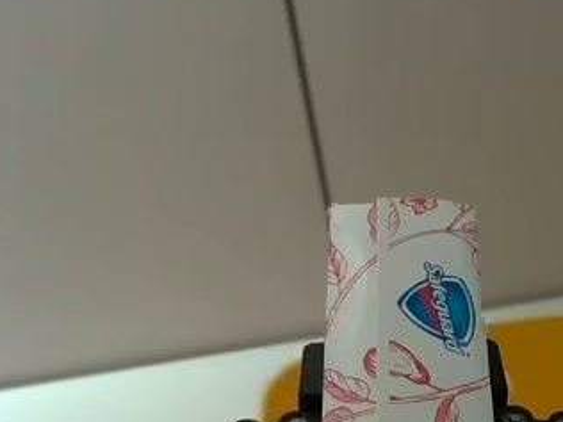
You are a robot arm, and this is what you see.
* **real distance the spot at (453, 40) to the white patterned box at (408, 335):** 359 millimetres
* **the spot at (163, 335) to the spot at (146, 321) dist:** 19 millimetres
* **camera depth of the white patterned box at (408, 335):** 141 millimetres
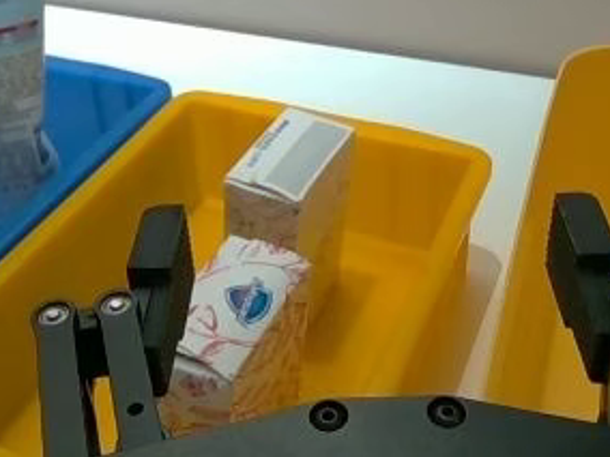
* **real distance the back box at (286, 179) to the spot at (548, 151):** 127 millimetres
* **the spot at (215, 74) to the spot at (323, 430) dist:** 523 millimetres
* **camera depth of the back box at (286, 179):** 329 millimetres
